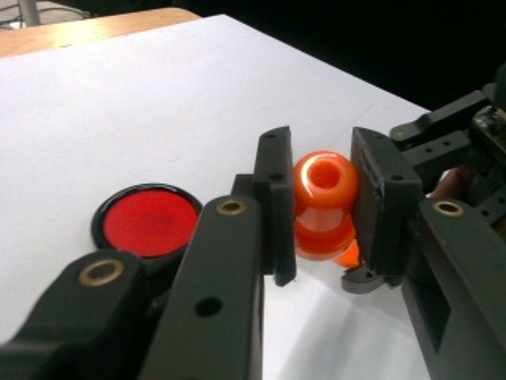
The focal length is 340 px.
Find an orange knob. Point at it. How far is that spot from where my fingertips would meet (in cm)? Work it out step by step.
Where the fingertips would meet: at (312, 175), depth: about 10.8 cm
Orange knob: at (326, 176), depth: about 10.3 cm
Forward = object depth - fingertip depth = 10.3 - 10.8 = -0.5 cm
Right of the fingertips: about 0.4 cm
Down from the fingertips: about 0.1 cm
Total distance = sqrt(forward^2 + right^2 + down^2) = sqrt((-0.5)^2 + 0.4^2 + 0.1^2) = 0.6 cm
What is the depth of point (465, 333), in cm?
5.5
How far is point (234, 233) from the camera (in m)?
0.067
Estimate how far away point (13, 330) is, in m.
0.164
